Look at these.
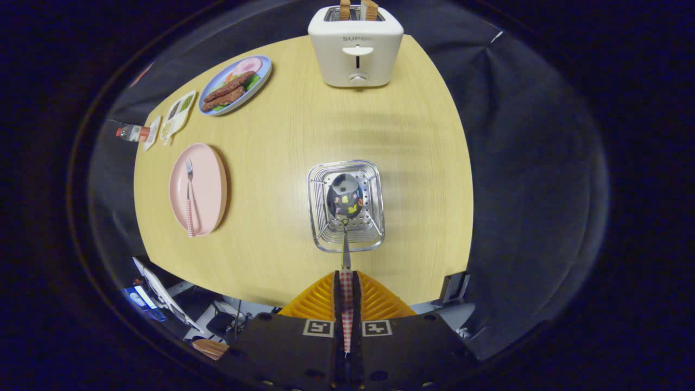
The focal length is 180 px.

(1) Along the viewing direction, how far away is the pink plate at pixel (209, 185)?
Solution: 27.0 centimeters
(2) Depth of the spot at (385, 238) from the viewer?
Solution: 28.5 centimeters
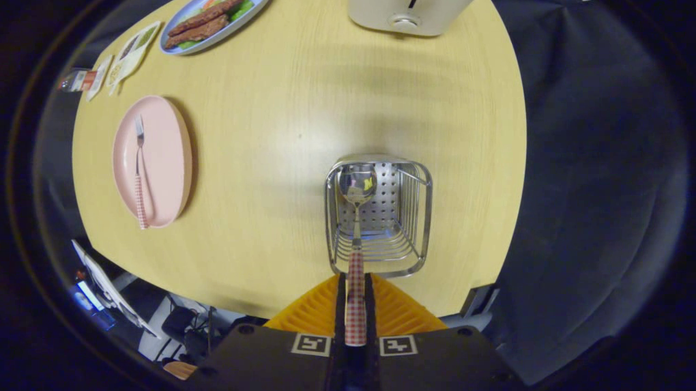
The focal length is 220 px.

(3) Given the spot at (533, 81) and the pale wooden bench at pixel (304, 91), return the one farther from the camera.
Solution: The spot at (533, 81)
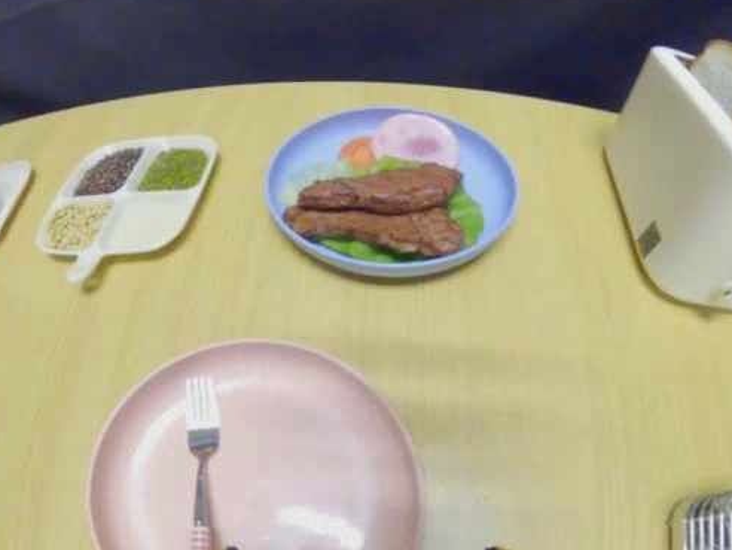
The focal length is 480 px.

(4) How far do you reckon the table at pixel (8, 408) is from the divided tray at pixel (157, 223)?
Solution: 21.3 centimeters
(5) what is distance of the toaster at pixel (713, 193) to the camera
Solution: 25.5 centimeters
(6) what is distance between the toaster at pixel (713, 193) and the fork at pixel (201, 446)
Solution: 38.3 centimeters
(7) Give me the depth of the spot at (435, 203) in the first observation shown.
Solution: 28.2 centimeters
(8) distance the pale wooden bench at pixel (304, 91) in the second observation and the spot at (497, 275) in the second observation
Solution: 44.2 centimeters
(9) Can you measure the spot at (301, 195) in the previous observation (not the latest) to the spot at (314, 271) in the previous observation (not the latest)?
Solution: 12.6 centimeters
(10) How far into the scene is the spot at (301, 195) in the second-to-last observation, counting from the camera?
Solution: 25.9 centimeters
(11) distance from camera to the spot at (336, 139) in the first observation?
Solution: 27.8 centimeters
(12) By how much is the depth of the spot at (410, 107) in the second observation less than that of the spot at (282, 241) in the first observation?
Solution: 5.8 centimeters
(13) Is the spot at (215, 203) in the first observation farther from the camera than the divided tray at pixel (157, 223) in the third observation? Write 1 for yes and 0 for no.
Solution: 0
